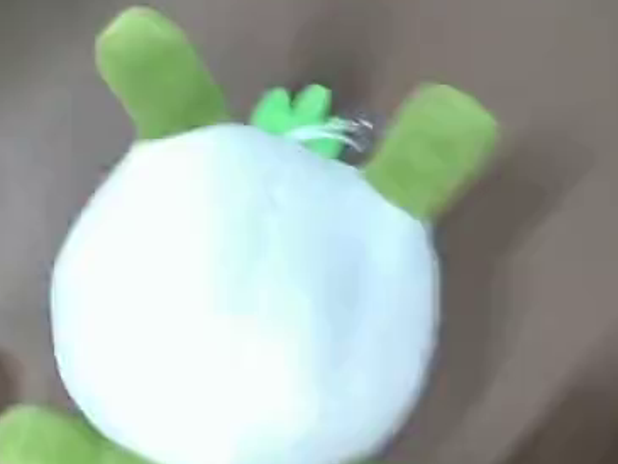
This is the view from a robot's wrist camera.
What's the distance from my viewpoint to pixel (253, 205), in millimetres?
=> That's 208 millimeters.
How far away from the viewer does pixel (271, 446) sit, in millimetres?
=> I'd say 199 millimeters.
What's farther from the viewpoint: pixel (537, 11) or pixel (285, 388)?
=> Pixel (537, 11) is the more distant one.
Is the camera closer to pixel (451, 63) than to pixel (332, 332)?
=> no
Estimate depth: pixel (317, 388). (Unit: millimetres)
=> 202 millimeters from the camera.
